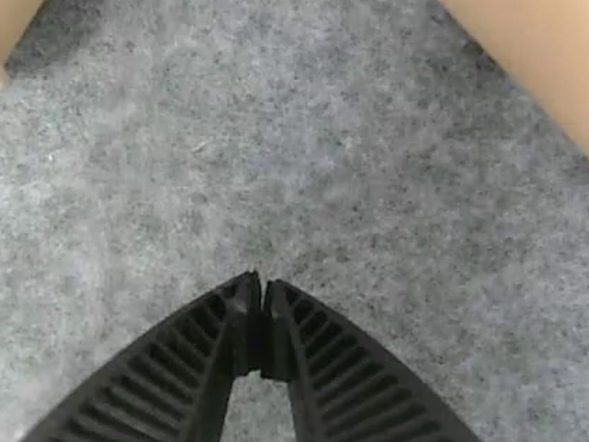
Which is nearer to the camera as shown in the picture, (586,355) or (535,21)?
(535,21)

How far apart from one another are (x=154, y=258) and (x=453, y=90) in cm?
7.9

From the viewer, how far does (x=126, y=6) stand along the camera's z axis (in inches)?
6.01

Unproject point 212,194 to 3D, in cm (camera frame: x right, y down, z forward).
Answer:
(-1.9, -0.6, 14.6)

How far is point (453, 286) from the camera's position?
14.0 centimetres

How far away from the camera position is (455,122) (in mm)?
143

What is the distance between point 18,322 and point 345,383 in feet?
0.280

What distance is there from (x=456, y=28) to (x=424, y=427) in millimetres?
94

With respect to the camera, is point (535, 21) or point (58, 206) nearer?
point (535, 21)

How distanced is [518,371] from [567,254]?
0.090 feet

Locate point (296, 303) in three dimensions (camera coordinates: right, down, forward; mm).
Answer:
(0, 16, 120)

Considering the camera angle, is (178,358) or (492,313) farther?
(492,313)

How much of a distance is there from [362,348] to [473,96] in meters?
0.068

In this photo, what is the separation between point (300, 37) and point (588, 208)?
0.076m

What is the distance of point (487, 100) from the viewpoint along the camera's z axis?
5.63 inches

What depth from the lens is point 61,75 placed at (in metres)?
0.153

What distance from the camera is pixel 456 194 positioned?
0.141m

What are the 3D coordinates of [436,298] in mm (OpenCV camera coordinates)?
(31, 17, 140)

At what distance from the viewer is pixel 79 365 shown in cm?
14.5

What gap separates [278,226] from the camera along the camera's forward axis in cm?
14.4

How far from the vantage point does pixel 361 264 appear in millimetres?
142
